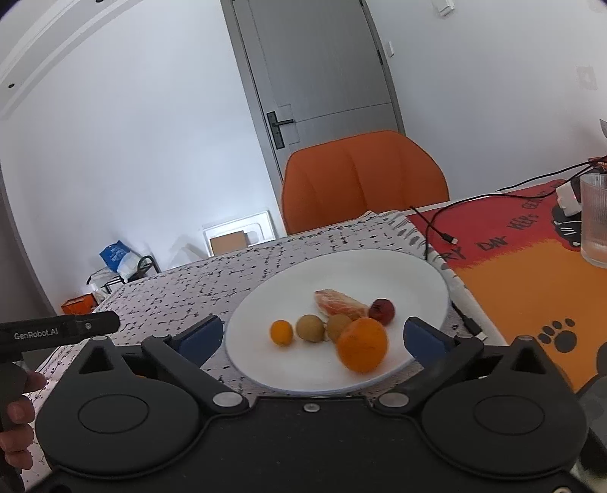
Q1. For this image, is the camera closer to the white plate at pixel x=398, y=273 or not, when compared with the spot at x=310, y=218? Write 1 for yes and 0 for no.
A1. 1

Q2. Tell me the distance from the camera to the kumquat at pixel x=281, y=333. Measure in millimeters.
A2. 252 mm

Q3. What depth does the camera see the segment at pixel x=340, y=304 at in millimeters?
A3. 263 mm

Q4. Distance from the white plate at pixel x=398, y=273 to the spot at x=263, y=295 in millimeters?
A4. 147 mm

